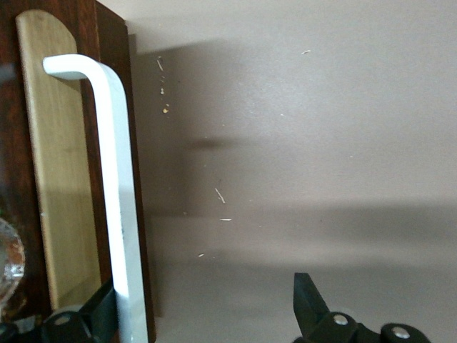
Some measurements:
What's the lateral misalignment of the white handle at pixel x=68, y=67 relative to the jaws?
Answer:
Left: 70 mm
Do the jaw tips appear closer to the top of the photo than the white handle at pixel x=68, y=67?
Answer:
No
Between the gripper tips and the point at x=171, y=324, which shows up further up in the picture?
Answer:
The gripper tips
